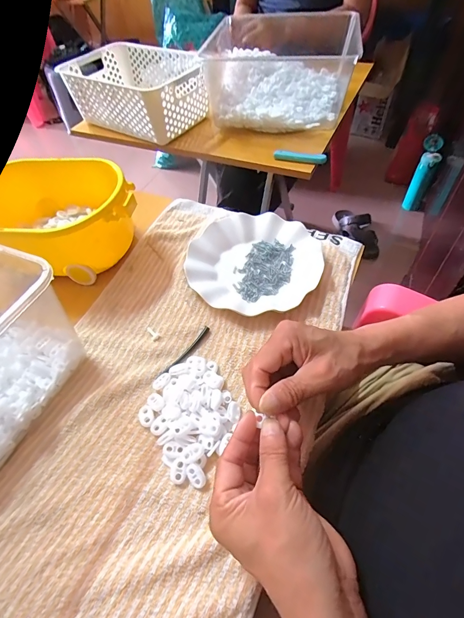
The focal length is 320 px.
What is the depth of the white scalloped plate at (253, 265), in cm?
44.9
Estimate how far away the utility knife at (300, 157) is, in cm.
62.6
